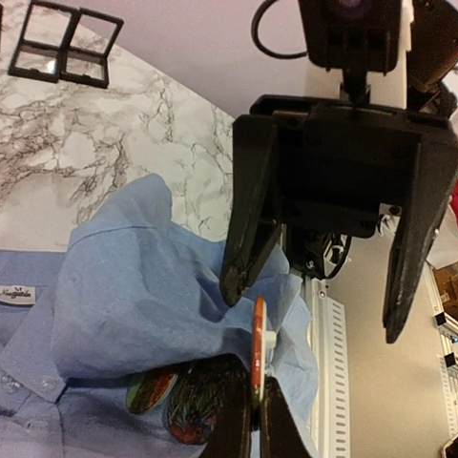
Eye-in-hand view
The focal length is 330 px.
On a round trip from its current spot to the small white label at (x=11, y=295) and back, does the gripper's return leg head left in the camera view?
No.
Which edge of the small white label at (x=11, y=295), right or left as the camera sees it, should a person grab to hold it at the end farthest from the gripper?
Left.
